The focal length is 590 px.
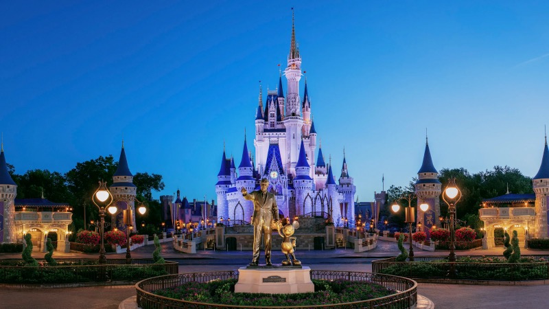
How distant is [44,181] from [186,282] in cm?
5992

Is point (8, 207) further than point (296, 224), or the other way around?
point (8, 207)

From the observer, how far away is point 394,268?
21484 mm

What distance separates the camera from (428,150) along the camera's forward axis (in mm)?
56219

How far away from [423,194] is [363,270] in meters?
27.9

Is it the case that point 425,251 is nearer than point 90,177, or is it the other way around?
point 425,251

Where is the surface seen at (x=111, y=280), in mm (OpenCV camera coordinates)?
(-5660, 4373, 20547)

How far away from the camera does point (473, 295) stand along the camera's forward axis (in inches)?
659

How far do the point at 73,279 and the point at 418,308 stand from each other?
11.9m

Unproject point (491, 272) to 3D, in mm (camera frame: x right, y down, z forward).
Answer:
(7250, 3964, 19812)

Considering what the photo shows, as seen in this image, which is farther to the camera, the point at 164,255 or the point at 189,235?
the point at 189,235

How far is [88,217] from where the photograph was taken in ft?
220

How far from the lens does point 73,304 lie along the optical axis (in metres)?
15.8

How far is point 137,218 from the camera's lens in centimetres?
7788

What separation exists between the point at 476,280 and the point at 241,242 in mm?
35819

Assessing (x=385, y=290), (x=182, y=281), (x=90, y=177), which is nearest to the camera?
(x=385, y=290)

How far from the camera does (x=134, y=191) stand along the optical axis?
2379 inches

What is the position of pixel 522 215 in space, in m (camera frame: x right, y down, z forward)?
(19.05, 4.66, 45.44)

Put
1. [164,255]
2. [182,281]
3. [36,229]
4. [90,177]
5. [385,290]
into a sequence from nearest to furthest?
[385,290], [182,281], [164,255], [36,229], [90,177]

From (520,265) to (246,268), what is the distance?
33.1 ft

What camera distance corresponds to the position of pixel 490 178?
7431 centimetres

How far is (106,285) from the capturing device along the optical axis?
20.4 m

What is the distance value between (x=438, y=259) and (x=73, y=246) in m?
29.1
